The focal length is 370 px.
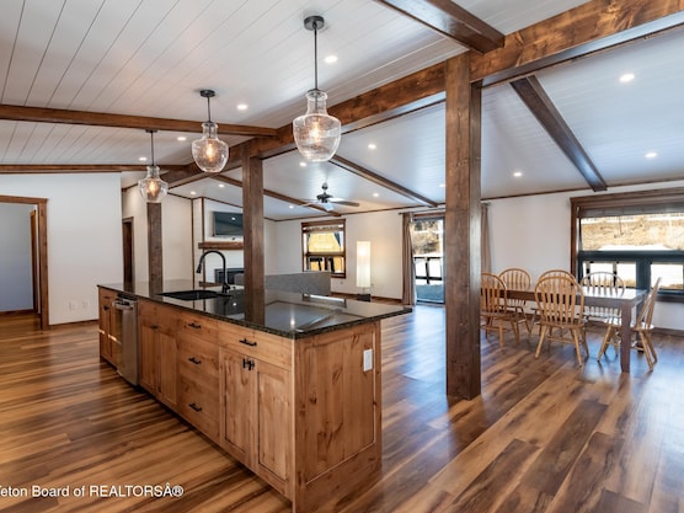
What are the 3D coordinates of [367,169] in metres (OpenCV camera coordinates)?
(0.44, -1.53, 6.51)

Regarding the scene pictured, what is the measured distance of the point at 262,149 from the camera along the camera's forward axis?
4.95 meters

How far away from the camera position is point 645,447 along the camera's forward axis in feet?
7.73

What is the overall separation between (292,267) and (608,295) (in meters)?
8.85

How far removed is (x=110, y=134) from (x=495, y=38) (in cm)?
415

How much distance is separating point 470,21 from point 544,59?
63 centimetres

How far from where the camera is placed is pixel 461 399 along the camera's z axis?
307 centimetres

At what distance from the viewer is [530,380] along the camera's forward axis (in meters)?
3.54

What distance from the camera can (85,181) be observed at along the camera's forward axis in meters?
6.45

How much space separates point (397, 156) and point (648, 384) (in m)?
4.05

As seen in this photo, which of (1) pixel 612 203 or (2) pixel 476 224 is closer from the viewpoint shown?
(2) pixel 476 224

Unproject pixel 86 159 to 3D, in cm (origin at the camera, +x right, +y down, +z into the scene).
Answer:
(-385, -147, 557)

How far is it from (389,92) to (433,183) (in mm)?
3683

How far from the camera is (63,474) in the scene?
2103 millimetres

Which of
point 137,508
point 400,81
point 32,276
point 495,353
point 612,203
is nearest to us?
point 137,508

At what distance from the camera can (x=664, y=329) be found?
5641 mm

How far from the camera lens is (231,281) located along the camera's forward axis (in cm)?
998

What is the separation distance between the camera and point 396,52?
285 centimetres

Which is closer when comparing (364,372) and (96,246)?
(364,372)

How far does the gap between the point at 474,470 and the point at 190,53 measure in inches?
127

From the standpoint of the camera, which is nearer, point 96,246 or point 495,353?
point 495,353

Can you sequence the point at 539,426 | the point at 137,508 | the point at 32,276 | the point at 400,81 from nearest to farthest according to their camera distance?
the point at 137,508
the point at 539,426
the point at 400,81
the point at 32,276

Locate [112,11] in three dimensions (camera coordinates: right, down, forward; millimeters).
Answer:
(-1260, -1344, 2033)
